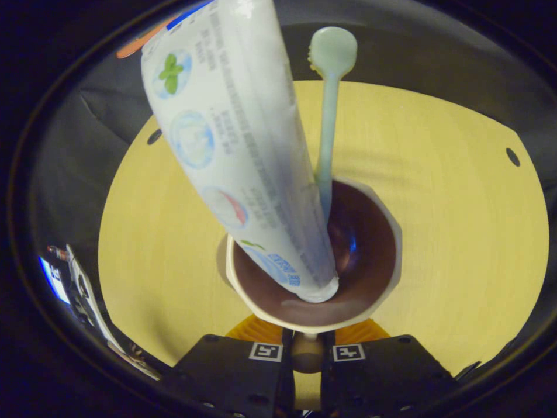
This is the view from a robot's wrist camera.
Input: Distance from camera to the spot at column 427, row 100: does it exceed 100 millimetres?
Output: Yes.
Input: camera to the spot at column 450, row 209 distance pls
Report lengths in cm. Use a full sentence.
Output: The spot at column 450, row 209 appears at a camera distance of 18.5 centimetres.
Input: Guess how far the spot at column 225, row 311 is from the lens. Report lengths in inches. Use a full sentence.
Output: From where the picture was taken, the spot at column 225, row 311 is about 8.2 inches away.
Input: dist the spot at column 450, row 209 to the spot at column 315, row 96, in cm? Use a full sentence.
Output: The vector from the spot at column 450, row 209 to the spot at column 315, row 96 has a length of 30.1 centimetres.
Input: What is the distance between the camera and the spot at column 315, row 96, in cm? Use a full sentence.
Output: From where the picture was taken, the spot at column 315, row 96 is about 28.4 centimetres away.
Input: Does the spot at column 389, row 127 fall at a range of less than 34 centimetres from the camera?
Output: Yes.
